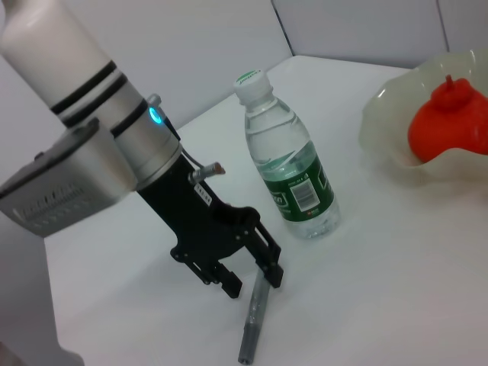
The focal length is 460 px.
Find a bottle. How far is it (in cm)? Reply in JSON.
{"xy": [288, 159], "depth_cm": 42.8}
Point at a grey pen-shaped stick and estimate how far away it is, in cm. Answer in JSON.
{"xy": [255, 318], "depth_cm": 41.4}
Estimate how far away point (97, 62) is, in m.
0.319
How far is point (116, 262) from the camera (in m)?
0.616
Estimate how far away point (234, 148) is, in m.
0.743
